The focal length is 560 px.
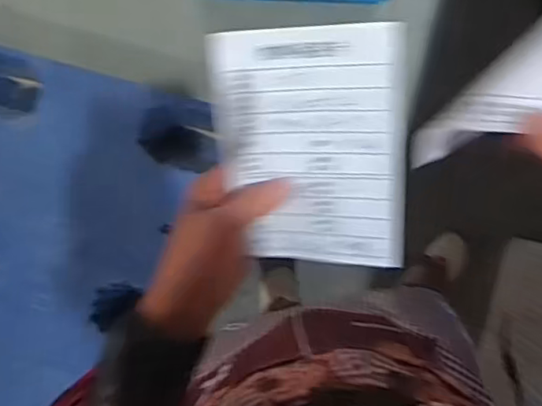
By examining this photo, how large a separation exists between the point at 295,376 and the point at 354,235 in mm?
158

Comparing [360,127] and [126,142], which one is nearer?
[360,127]

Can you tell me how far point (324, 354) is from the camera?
0.47m

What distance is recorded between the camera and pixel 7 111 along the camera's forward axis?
49.24 inches

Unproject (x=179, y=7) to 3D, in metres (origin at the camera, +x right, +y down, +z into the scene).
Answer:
(-0.234, -0.500, 1.448)

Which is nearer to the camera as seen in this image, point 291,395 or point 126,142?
point 291,395

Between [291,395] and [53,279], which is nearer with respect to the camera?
[291,395]

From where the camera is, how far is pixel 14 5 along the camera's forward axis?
4.533 ft

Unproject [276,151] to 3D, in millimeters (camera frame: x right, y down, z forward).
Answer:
(4, -32, 352)

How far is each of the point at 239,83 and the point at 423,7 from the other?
1194mm

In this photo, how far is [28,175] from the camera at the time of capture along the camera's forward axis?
1.26 meters

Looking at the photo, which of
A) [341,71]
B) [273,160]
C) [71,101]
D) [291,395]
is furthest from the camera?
[71,101]

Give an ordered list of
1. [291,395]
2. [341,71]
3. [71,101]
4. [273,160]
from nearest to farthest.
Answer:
[341,71] → [273,160] → [291,395] → [71,101]

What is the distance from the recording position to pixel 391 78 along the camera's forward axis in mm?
314

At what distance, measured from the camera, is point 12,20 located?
138.2 centimetres

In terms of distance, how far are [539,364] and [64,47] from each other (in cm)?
126.9

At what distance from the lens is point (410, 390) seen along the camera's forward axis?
0.44 metres

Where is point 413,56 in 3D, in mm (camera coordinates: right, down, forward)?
(368, -378, 1442)

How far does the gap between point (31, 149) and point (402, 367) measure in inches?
40.99

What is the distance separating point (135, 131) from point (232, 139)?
93.8 cm

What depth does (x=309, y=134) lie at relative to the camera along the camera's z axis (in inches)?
13.50

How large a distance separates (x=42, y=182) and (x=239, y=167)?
3.342 ft

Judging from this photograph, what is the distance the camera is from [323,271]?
4.233 ft
